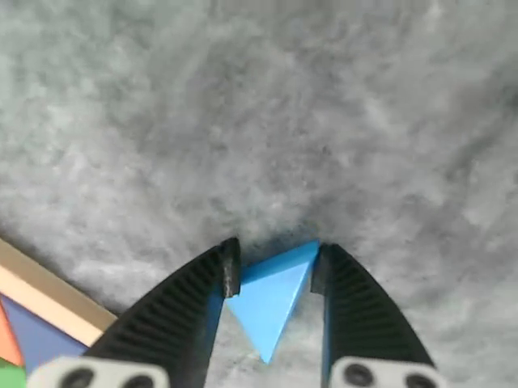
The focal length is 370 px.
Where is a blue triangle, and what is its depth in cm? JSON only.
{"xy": [271, 300], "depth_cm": 11.2}
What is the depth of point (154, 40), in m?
0.09
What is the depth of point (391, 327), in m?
0.09
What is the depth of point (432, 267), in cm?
11.7
